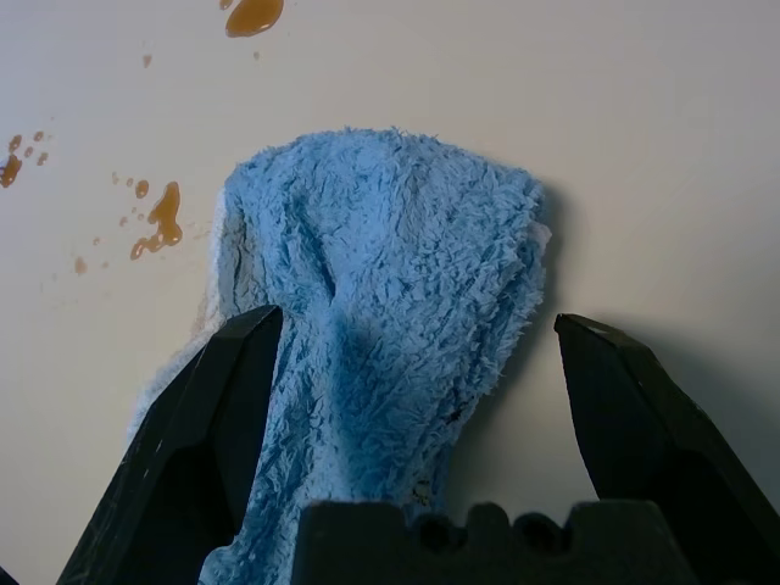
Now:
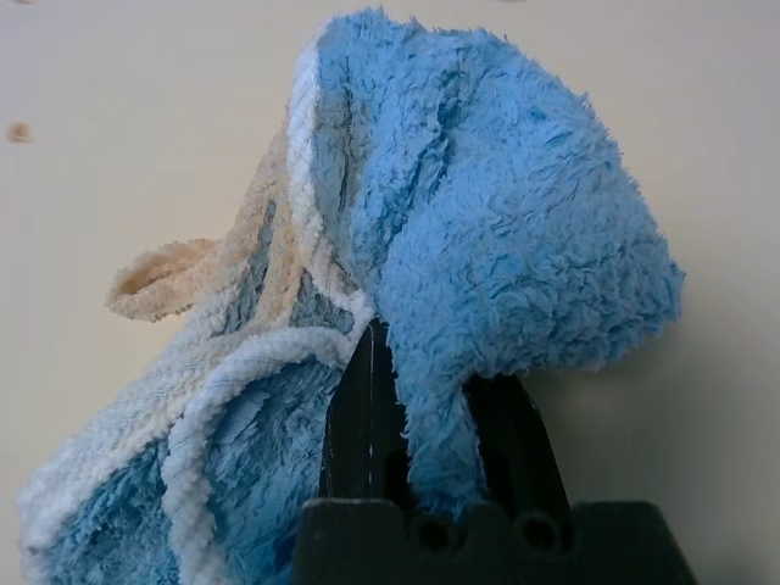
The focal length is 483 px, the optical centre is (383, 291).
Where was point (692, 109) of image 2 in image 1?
[435, 19]
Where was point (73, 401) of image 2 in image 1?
[150, 338]
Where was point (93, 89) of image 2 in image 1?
[128, 176]
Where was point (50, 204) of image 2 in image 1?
[120, 244]
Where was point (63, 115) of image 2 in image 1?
[117, 196]
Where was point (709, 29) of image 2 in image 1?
out of view
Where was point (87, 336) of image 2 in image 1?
[150, 302]
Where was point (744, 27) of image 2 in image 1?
out of view
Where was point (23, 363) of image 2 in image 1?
[124, 330]
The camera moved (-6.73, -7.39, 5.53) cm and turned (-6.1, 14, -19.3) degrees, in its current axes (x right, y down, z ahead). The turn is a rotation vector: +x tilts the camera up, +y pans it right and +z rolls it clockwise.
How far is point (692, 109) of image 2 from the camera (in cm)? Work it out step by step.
In image 1: (435, 19)
Lens distortion: small
Without the rotation = (435, 19) rotated by (6.1, -14, 19.3) degrees = (419, -31)
Parallax in x = 419 - 692 = -273 px
Pixels from centre = 419 - 383 = 36 px
Depth = (focal length × move right - pixels from centre × move ahead) / parallax = (483 × (-6.73) - 36 × 5.53) / (-273) = (-3250.59 - 199.08) / (-273) = -3449.67 / (-273) = 12.6 cm
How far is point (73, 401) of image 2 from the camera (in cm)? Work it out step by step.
In image 1: (150, 338)
Lens distortion: small
Without the rotation = (150, 338) rotated by (6.1, -14, 19.3) degrees = (-12, 175)
Parallax in y = 175 - 401 = -226 px
Pixels from centre = 175 - 291 = -116 px
Depth = (focal length × move down - pixels from centre × move ahead) / parallax = (483 × (-7.39) - (-116) × 5.53) / (-226) = (-3569.37 - (-641.48)) / (-226) = -2927.89 / (-226) = 13.0 cm
